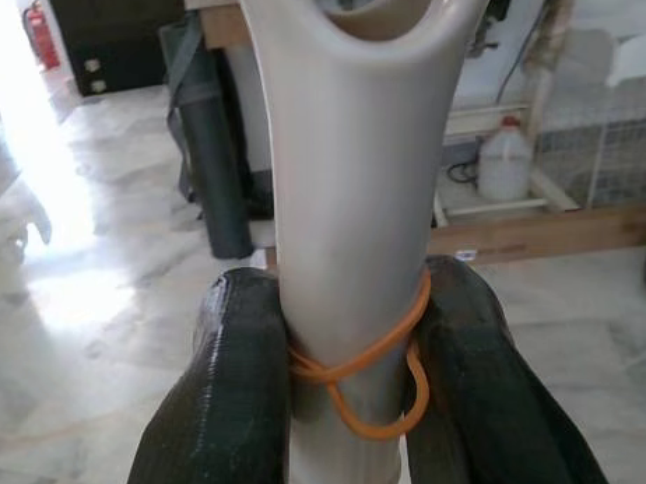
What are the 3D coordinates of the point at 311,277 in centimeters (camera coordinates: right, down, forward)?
(-0.2, 0.5, 7.4)

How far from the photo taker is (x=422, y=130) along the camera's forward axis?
0.066 meters

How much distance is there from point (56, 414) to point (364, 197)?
1.210 meters

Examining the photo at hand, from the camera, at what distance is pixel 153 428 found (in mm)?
62

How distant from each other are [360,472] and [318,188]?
0.175 feet

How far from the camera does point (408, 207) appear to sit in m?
0.070

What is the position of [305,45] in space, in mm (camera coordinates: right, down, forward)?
(-2, -21, 60)

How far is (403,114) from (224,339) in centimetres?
3.4

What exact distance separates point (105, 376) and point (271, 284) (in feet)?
3.992

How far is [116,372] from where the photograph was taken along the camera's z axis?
1185mm

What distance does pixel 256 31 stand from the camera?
63mm

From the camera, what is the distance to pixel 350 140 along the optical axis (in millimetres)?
64

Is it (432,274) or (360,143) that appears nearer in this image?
(360,143)

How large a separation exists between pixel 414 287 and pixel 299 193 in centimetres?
2.1

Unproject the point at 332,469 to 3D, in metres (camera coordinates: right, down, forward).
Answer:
(0.002, 0.038, 0.094)

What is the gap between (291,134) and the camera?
0.218 ft

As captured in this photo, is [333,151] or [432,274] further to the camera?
[432,274]

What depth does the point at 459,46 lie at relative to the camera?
65mm

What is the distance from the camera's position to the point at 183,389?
6.4 cm
